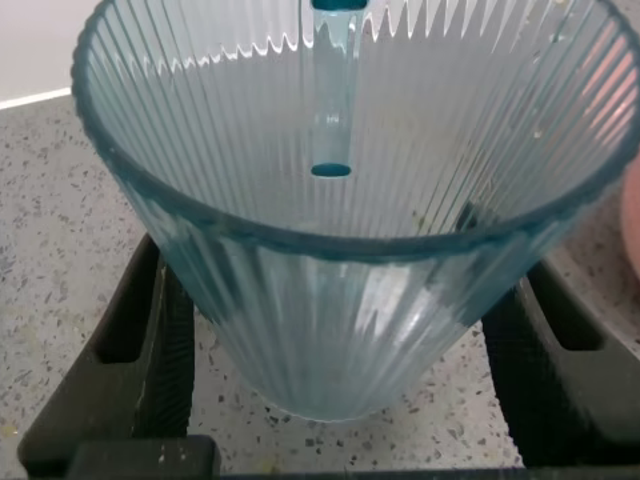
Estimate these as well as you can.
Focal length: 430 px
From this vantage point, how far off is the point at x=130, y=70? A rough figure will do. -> 3 in
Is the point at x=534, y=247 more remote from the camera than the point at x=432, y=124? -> no
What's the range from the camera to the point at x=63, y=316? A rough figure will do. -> 7 in
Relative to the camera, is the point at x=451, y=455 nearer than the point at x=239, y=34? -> no
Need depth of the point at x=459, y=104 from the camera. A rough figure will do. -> 4 in
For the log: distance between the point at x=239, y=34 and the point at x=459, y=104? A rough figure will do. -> 2 in
